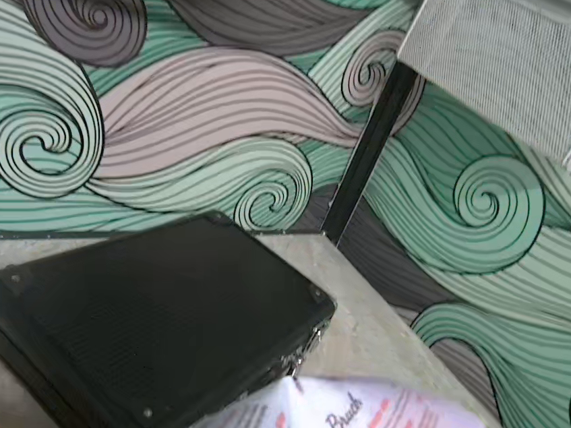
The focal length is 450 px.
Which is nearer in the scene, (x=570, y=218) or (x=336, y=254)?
(x=570, y=218)

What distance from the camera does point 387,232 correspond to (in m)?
0.748

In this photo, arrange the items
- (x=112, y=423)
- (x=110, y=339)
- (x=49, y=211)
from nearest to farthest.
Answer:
(x=112, y=423) < (x=110, y=339) < (x=49, y=211)

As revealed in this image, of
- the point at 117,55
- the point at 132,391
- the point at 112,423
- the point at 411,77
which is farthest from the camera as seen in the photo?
the point at 411,77

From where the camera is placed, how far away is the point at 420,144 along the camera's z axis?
710 mm

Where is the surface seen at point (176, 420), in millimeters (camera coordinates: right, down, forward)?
(-78, 140, 314)

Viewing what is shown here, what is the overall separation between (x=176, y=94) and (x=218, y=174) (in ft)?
0.417

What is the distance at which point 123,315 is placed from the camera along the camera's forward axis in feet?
1.251

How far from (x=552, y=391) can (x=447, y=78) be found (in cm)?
39.7

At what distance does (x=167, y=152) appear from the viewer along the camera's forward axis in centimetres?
61.2

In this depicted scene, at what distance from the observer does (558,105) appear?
49.2cm

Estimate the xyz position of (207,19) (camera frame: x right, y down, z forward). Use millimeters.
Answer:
(-88, -202, 554)

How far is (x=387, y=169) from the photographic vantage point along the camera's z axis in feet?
2.472

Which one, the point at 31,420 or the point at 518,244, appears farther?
the point at 518,244

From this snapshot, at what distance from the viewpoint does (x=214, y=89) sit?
601 millimetres

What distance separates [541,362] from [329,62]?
1.554 ft

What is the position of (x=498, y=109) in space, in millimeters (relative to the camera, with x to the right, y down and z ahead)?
(248, -110, 542)

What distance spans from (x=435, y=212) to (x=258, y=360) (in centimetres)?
40.4

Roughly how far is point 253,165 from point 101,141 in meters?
0.216

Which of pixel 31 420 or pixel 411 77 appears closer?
pixel 31 420

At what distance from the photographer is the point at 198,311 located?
1.369ft

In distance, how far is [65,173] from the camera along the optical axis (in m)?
0.554

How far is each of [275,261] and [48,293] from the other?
24.5cm
